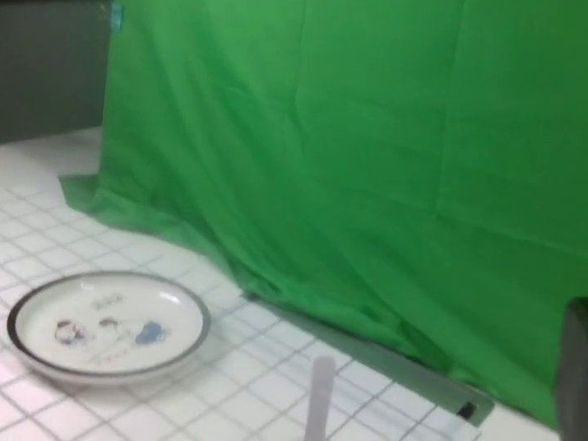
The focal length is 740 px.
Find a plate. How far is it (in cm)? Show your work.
Location: (105, 327)
Endpoints: (7, 328), (208, 328)
Size in the image = 208 − 7 = 201 px
Physical size ≈ 18.4 cm
Depth = focal length × physical size / size in the image = 740 × 18.4 / 201 = 67.7 cm
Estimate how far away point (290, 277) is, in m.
0.865
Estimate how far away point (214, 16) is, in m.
0.885
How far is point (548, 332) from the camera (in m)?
0.711
